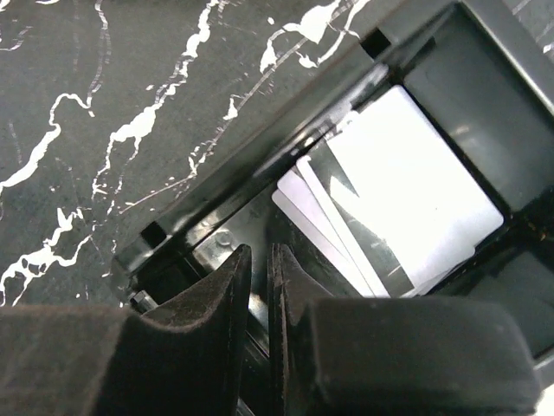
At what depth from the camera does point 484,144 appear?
5.57 inches

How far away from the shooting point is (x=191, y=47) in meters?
0.181

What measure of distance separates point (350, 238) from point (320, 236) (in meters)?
0.015

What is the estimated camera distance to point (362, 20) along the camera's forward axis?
173 mm

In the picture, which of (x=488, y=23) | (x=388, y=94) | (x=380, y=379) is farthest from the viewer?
(x=388, y=94)

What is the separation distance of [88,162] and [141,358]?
18.5cm

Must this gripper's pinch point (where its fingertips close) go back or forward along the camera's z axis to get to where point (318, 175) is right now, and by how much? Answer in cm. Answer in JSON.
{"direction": "forward", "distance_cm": 2.1}

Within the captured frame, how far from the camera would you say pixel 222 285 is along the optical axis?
93 mm

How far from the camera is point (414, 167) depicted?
0.546ft

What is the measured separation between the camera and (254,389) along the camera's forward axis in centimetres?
18.6

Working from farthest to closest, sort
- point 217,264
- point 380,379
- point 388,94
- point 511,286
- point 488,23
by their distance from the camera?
point 217,264
point 388,94
point 511,286
point 488,23
point 380,379

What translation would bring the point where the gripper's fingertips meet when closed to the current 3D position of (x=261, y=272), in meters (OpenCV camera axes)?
(0.000, 0.016, 0.035)

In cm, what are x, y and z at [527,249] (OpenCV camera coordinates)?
(11.1, 1.7, 14.9)

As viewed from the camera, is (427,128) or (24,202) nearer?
(427,128)

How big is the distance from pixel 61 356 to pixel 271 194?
0.499ft

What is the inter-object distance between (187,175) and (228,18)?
0.281 ft

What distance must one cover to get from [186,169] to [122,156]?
37mm

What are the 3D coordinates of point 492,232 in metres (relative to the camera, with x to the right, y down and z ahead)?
(0.105, 0.011, 0.166)

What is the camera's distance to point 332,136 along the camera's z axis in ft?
0.551

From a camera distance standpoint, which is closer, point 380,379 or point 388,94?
point 380,379

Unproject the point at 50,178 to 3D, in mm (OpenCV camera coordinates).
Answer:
(-130, -19, 193)

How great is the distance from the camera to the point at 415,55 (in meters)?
0.125

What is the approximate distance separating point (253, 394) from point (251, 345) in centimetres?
2.8

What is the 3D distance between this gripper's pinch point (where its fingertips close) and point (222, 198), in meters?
0.045

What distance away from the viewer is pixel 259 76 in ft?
0.589

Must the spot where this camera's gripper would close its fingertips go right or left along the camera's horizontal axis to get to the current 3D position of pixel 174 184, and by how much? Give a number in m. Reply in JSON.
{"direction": "left", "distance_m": 0.049}

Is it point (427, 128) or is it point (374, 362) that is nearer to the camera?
point (374, 362)
